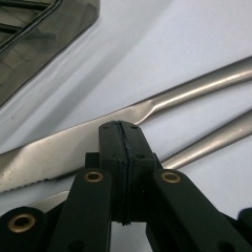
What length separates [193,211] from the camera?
0.058 meters

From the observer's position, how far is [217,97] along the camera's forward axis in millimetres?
134

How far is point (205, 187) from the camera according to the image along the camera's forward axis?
113mm

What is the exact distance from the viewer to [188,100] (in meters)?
0.129

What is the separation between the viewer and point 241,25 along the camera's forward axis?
0.522ft

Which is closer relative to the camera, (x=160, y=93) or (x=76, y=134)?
(x=76, y=134)

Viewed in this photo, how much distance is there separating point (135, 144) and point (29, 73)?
7.6 centimetres

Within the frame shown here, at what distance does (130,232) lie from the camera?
0.319ft

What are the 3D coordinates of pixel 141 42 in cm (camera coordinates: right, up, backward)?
(0.9, 5.2, -14.5)

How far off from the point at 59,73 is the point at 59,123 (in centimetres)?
3.2

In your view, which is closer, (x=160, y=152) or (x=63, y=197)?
(x=63, y=197)

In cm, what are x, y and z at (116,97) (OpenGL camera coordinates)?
(-0.6, 1.6, -12.7)

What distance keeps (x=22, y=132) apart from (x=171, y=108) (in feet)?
0.262

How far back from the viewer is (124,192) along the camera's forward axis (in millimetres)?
77

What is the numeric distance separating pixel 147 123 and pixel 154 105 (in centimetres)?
1.0

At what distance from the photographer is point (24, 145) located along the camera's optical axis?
0.350 feet

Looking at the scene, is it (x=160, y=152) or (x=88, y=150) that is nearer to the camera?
(x=88, y=150)
